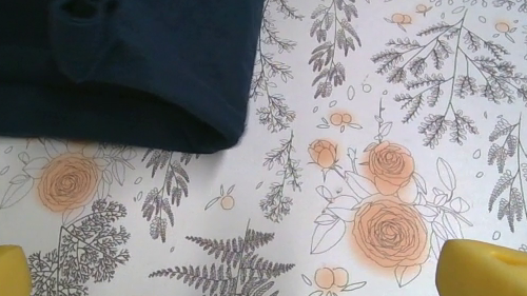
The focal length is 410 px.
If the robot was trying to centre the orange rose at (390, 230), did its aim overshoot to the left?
yes
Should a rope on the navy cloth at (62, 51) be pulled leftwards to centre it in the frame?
no
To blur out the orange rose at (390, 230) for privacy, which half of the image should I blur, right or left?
right
